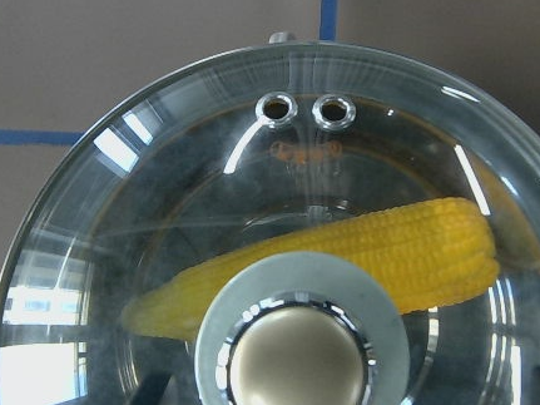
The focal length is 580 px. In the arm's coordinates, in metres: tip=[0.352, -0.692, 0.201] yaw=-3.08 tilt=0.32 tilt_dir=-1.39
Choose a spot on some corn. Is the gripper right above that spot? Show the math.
Corn: at (430, 251)
Spot straight below the gripper: (350, 380)
Error right in the image ≈ 0.040 m
Error up in the image ≈ 0.042 m
Image right, in the arm's axes = (cos(yaw), sin(yaw)) = (cos(-3.08), sin(-3.08)) = (-0.998, -0.062)
Image up, in the arm's axes = (-sin(yaw), cos(yaw)) = (0.062, -0.998)
Move = error right × image right + error up × image up = 0.040 × (-0.998, -0.062) + 0.042 × (0.062, -0.998) = (-0.037, -0.044) m
New position = tip + move = (0.352, -0.692) + (-0.037, -0.044) = (0.315, -0.736) m
Distance to move = √((-0.037)² + (-0.044)²) = 0.057 m
Lined up (within 0.02 m)? 0.057 ≥ 0.02, so no
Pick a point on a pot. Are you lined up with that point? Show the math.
Pot: at (196, 144)
Spot straight below the gripper: (350, 380)
Error right in the image ≈ -0.066 m
Error up in the image ≈ 0.090 m
Image right, in the arm's axes = (cos(yaw), sin(yaw)) = (cos(-3.08), sin(-3.08)) = (-0.998, -0.062)
Image up, in the arm's axes = (-sin(yaw), cos(yaw)) = (0.062, -0.998)
Move = error right × image right + error up × image up = -0.066 × (-0.998, -0.062) + 0.090 × (0.062, -0.998) = (0.071, -0.086) m
New position = tip + move = (0.352, -0.692) + (0.071, -0.086) = (0.423, -0.778) m
Distance to move = √(0.071² + (-0.086)²) = 0.112 m
Lined up (within 0.02 m)? 0.112 ≥ 0.02, so no
